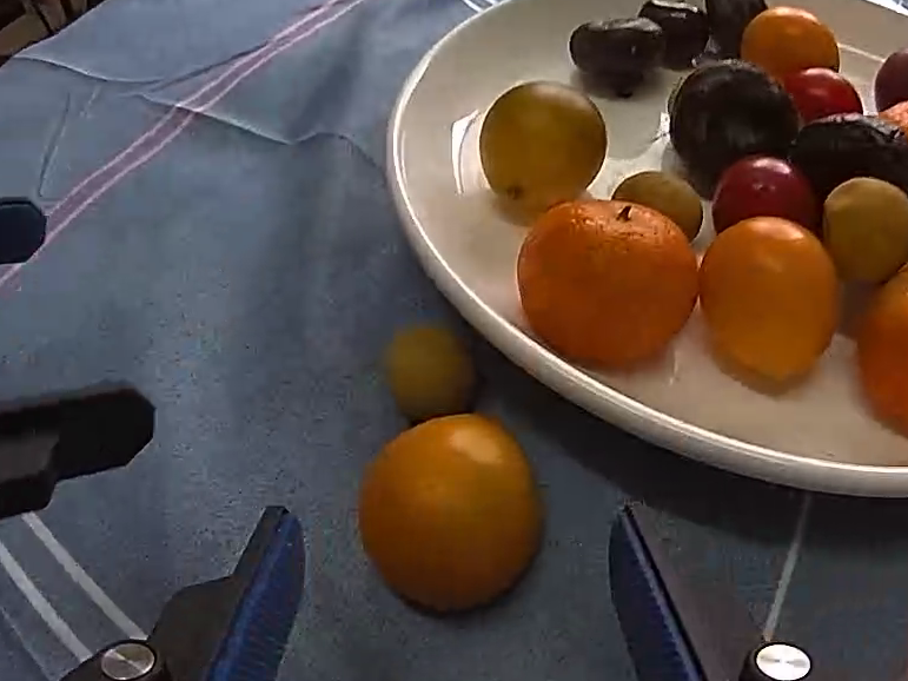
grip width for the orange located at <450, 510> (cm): 3.7
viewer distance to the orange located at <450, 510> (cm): 13.6
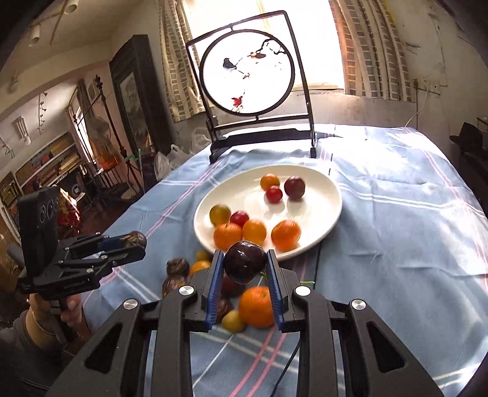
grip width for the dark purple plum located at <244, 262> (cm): 2.9
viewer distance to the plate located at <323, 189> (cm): 32.1
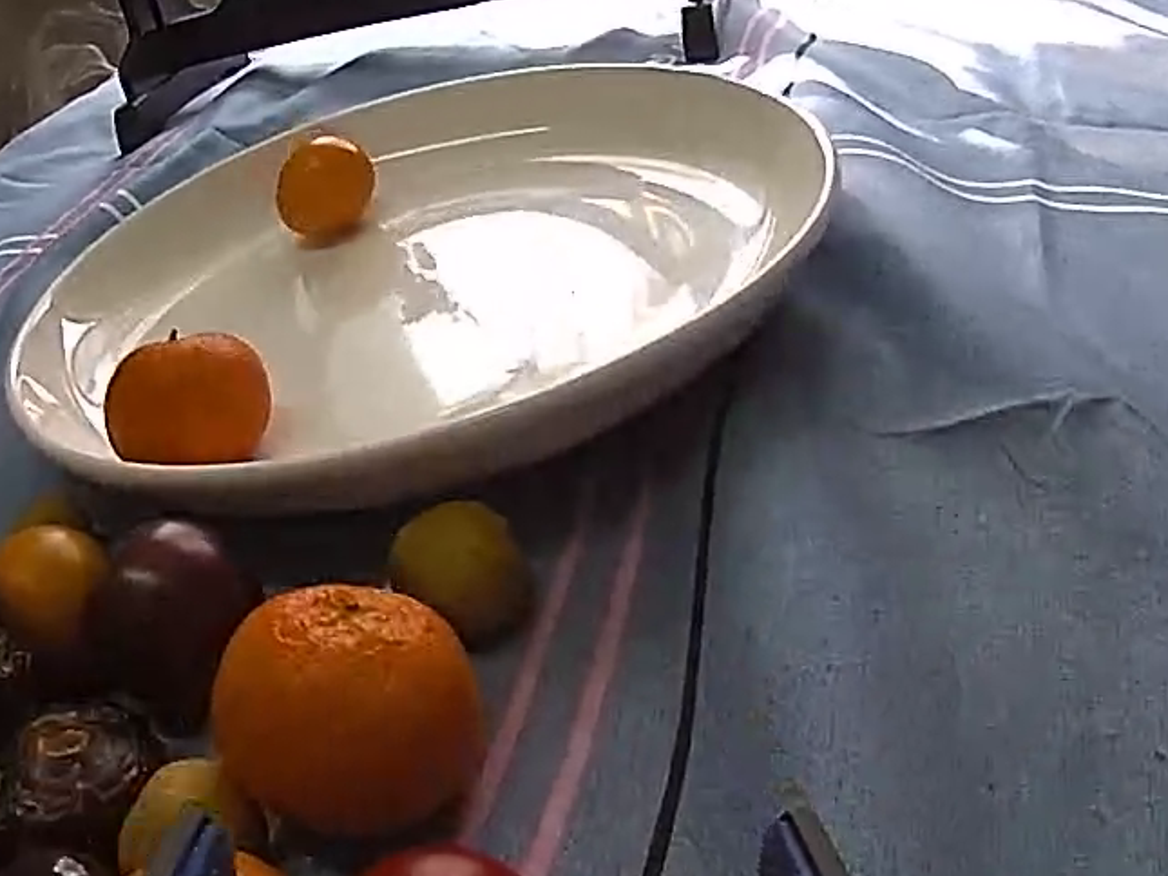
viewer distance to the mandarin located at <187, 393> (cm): 26.7
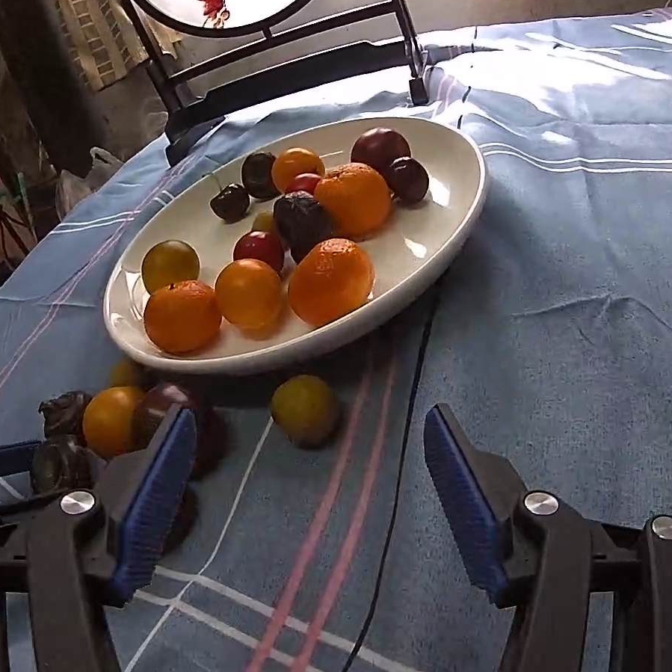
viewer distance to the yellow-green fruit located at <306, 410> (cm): 17.8
